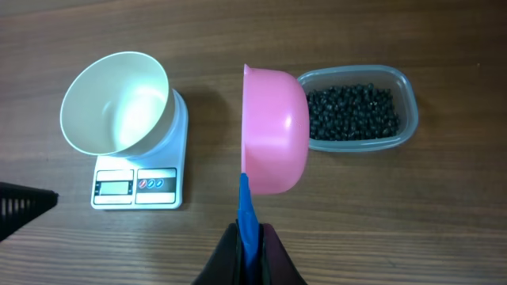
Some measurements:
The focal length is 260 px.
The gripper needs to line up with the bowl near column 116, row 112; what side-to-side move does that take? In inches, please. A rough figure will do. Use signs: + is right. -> -9
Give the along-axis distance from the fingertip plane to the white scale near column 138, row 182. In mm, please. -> 268
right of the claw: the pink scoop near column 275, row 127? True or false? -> true
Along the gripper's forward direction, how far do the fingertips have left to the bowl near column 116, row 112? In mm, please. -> 342
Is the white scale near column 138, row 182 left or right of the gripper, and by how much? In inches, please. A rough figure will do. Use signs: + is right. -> -7
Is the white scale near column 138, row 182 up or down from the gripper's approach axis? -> down
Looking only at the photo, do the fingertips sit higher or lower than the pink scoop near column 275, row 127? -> lower
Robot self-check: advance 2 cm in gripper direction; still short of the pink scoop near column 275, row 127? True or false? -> true
